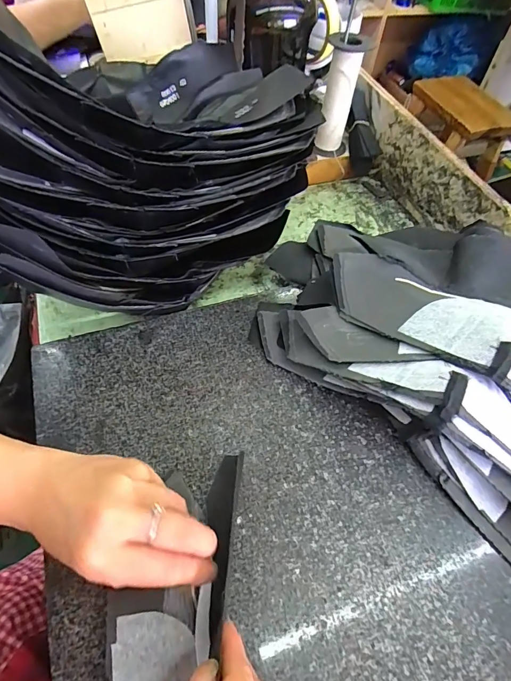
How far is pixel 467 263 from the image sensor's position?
346mm

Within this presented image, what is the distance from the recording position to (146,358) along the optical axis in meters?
0.371

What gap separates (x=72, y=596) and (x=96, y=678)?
0.050 meters

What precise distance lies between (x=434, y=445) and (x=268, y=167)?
274 mm

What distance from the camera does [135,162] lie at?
295 mm

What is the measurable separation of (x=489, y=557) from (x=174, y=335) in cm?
32.6

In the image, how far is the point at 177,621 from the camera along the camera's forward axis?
247 millimetres

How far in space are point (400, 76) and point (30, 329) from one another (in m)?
2.376

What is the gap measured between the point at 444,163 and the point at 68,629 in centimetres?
61.0

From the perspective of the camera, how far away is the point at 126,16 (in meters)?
0.531

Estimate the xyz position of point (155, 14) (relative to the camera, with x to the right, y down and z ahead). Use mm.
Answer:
(-143, -467, 544)

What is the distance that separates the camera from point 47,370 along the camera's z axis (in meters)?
0.357

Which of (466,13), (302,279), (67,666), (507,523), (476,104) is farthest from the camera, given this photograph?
(466,13)

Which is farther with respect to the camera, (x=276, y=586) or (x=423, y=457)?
(x=423, y=457)

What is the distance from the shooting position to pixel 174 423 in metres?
0.336

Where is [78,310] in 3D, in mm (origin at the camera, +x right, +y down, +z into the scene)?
(-202, -34, 435)

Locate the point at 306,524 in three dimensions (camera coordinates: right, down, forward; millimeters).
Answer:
(40, 143, 296)

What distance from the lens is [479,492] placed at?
1.014ft

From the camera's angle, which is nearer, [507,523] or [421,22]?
[507,523]

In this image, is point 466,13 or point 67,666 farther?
point 466,13

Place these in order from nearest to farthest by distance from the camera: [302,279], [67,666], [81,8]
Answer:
[67,666] < [302,279] < [81,8]

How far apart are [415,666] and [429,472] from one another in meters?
0.132

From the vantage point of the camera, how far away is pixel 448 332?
31.5cm
